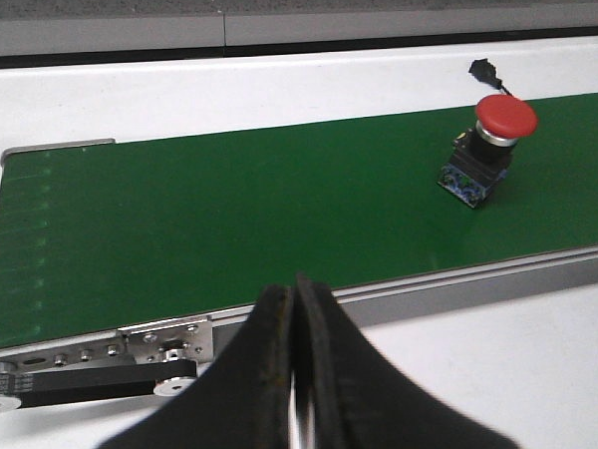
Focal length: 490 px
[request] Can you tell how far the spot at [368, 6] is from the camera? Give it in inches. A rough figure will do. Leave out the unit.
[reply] 21
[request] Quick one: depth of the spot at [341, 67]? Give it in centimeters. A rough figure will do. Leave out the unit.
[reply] 55
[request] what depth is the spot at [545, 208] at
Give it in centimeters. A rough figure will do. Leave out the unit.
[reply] 36
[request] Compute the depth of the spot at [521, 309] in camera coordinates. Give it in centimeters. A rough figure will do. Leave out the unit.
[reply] 39
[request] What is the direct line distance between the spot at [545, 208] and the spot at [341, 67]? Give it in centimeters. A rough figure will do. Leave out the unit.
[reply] 28
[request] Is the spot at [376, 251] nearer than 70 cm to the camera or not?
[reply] Yes.
